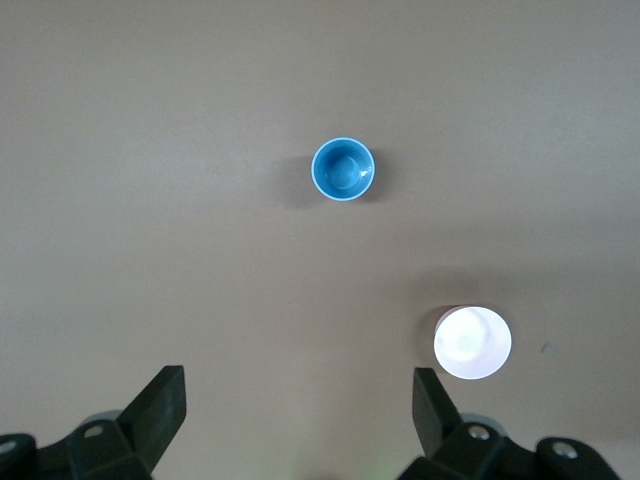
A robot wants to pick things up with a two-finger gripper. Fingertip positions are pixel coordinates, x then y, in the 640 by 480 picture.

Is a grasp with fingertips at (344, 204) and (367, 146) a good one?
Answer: Yes

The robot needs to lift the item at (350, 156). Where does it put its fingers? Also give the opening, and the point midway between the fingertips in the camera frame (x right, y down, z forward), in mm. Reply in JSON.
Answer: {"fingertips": [[313, 190], [347, 135]], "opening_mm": 90, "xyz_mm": [10, -113, 542]}

